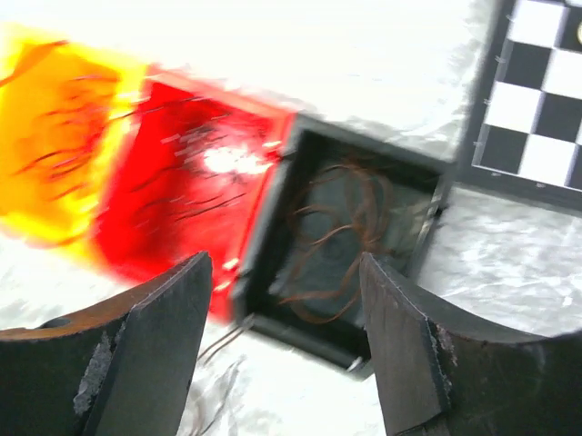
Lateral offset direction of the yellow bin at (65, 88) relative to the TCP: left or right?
left
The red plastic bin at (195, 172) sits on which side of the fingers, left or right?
left
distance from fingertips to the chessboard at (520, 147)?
24.4 cm
